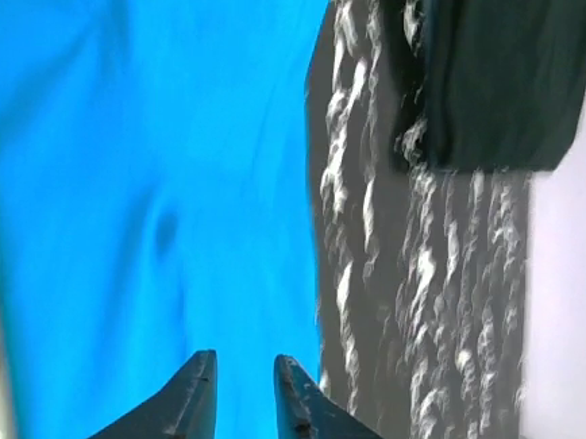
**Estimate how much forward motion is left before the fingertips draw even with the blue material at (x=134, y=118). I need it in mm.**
About 162 mm

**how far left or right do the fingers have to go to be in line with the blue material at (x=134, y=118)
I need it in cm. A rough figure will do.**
Left: 6 cm

